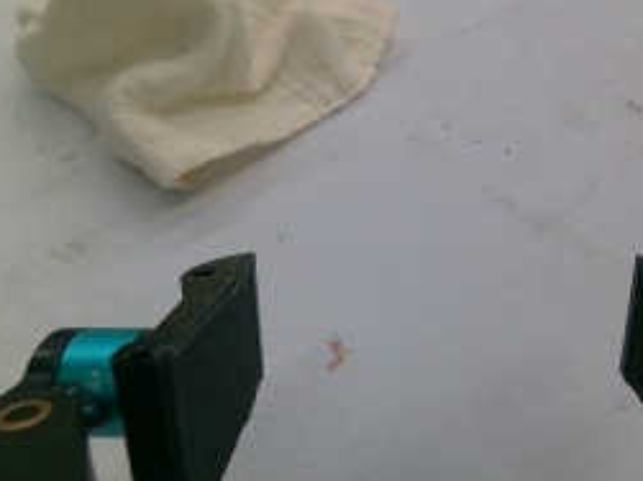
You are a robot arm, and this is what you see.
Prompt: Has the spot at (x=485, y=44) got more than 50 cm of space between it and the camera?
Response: no

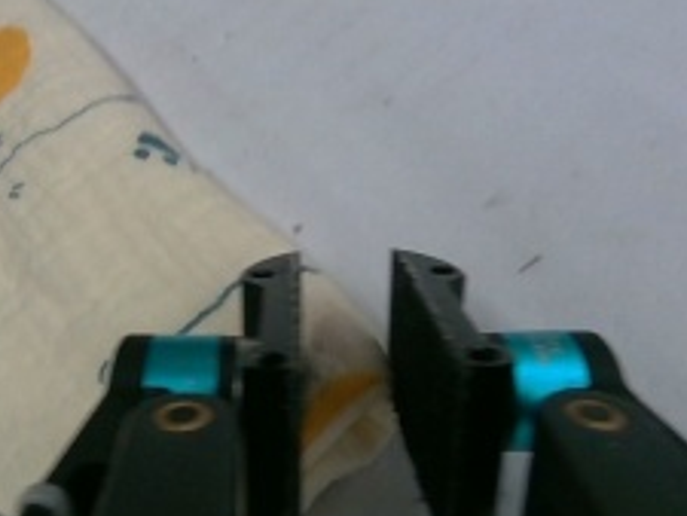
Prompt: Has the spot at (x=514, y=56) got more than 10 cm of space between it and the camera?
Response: yes

